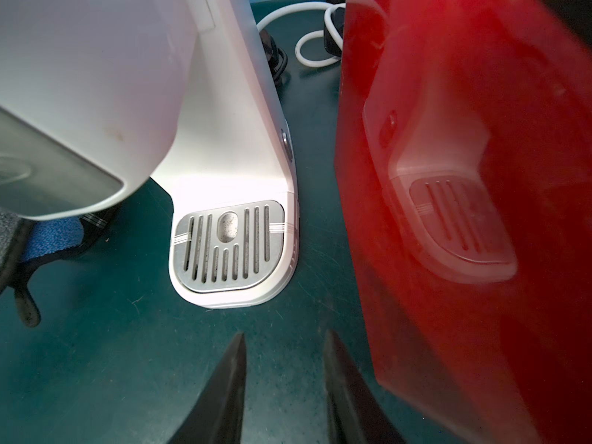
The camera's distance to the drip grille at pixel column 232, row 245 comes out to two hundred fourteen millimetres.
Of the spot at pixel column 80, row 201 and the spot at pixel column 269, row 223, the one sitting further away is the spot at pixel column 269, row 223.
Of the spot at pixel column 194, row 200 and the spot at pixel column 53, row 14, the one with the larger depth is the spot at pixel column 194, row 200.
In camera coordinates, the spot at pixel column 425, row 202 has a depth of two hundred twenty-three millimetres.
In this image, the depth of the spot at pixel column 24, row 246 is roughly one hundred seventy-eight millimetres.
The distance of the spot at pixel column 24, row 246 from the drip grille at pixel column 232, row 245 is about one hundred fifty-nine millimetres.
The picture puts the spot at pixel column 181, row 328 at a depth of two hundred twelve millimetres.
